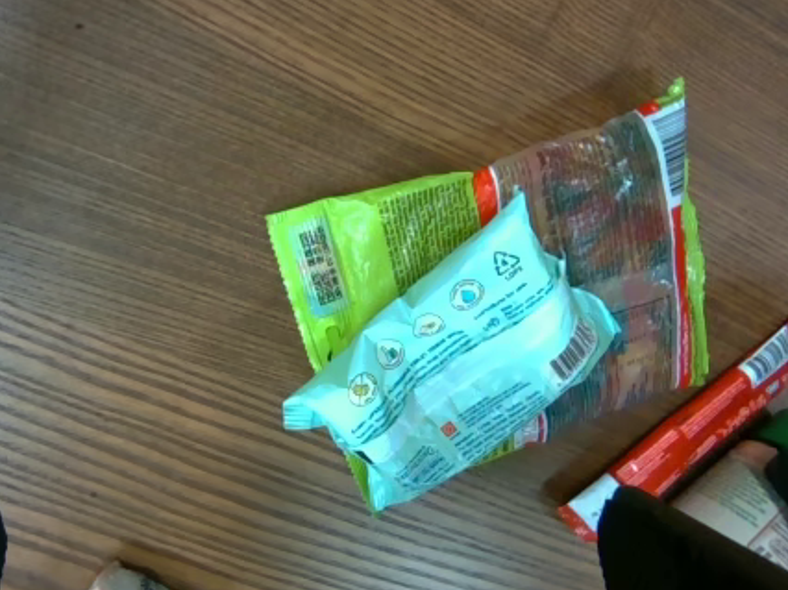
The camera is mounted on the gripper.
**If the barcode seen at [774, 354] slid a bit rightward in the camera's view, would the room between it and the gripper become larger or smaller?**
larger

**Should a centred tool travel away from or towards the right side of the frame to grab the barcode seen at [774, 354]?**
towards

